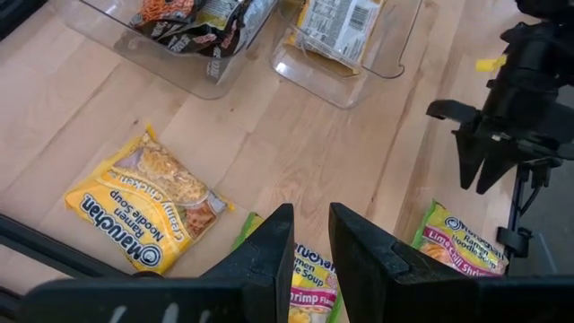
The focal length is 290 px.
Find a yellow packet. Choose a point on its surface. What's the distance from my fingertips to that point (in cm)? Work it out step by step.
Where the fingertips would meet: pixel (316, 215), depth ≈ 11.0 cm
Yellow packet: pixel (142, 198), depth ≈ 29.5 cm
Ahead = object depth - fingertip depth = 29.5 - 11.0 = 18.5 cm
Right of the fingertips ≈ -16.0 cm
Down from the fingertips ≈ 1.6 cm
Distance = √(ahead² + right² + down²) = √(18.5² + (-16.0)² + 1.6²) = 24.5 cm
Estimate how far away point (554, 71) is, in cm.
31.8
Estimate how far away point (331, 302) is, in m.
0.320
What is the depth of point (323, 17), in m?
0.403
